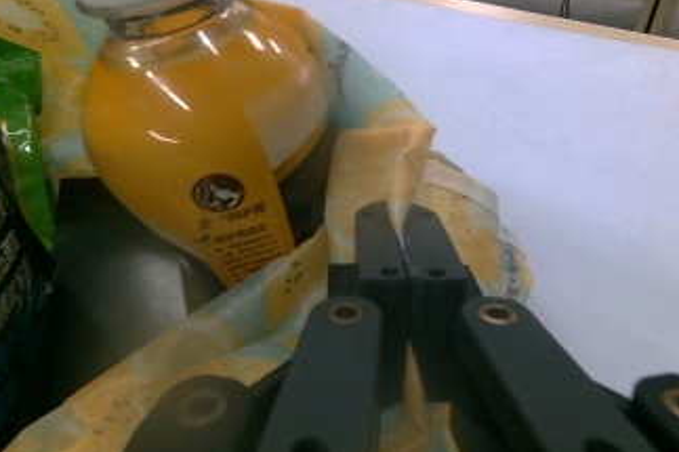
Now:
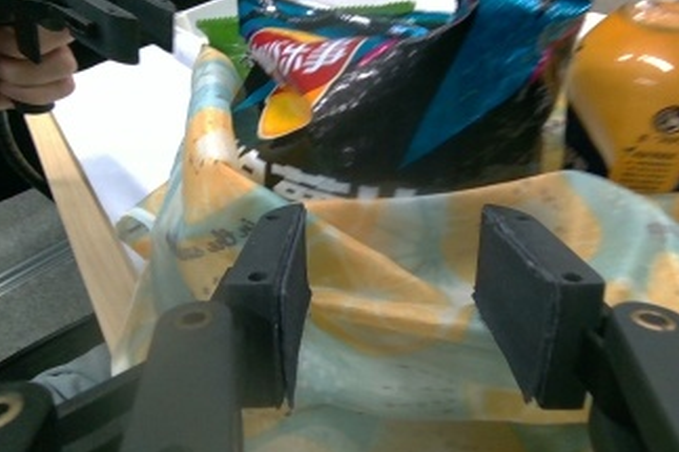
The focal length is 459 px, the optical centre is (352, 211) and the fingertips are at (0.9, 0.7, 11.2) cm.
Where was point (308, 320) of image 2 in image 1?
out of view
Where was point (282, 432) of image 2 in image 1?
out of view
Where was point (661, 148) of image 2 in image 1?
[238, 225]
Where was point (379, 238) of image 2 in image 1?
out of view
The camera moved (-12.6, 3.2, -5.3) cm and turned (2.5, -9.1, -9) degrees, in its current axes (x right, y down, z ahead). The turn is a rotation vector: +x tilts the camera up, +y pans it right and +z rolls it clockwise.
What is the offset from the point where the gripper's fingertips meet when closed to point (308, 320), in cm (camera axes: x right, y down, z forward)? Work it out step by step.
Same point in image 1: out of view, so can't triangulate
Depth by eye ≈ 13.8 cm
Right of the camera = (x - centre x) · depth / focal length = (308 - 352) · 13.8 / 459 = -1.3 cm
Down from the camera = (y - centre y) · depth / focal length = (320 - 211) · 13.8 / 459 = 3.3 cm
From the fingertips = (right, down, depth) - fingertips = (-1.3, 3.3, 13.8) - (0.9, 0.7, 11.2) = (-2.2, 2.6, 2.6) cm
Between the fingers? no
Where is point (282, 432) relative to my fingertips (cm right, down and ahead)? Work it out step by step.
Same point in image 1: out of view, so can't triangulate
Depth by eye ≈ 16.8 cm
Right of the camera = (x - centre x) · depth / focal length = (282 - 352) · 16.8 / 459 = -2.6 cm
Down from the camera = (y - centre y) · depth / focal length = (432 - 211) · 16.8 / 459 = 8.1 cm
From the fingertips = (right, down, depth) - fingertips = (-2.6, 8.1, 16.8) - (0.9, 0.7, 11.2) = (-3.5, 7.4, 5.6) cm
Between the fingers? no
